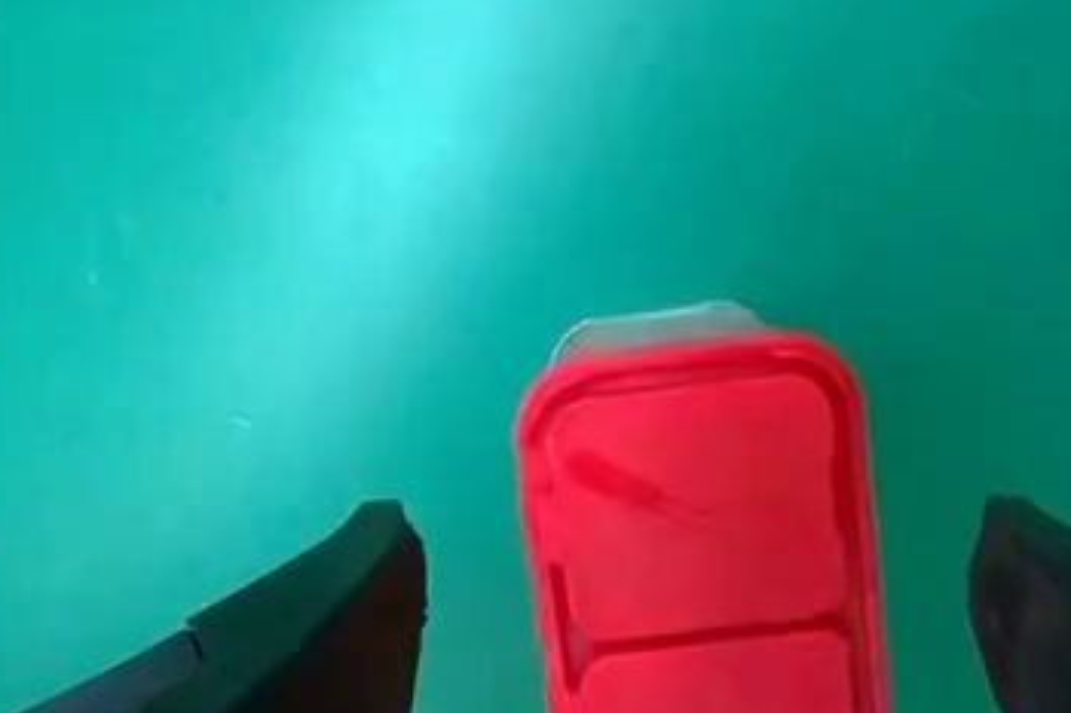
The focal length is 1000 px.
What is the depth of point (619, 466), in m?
0.141
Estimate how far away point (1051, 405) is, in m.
0.239
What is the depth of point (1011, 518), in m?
0.099
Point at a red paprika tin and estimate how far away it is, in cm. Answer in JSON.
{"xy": [705, 579], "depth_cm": 14.2}
